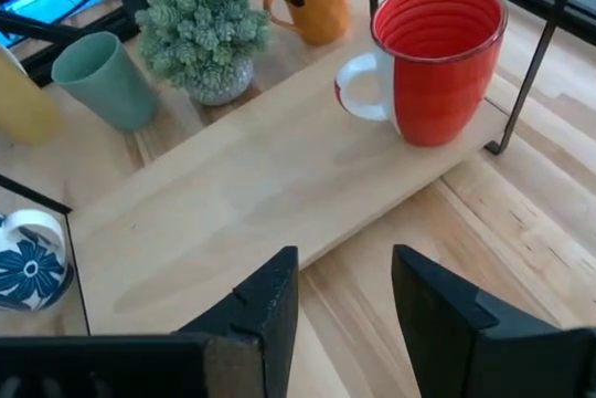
Which would be the incorrect pick if the instruction was 'take the one on the left in this view', the spiky plant or the red-and-white mug?

the red-and-white mug

If the gripper pulled the spiky plant sideways toward itself, which way would the spiky plant slide, left or right, from the camera's view?

right

If a plan requires the red-and-white mug to be left of the gripper in the camera view, is that requirement met?

no

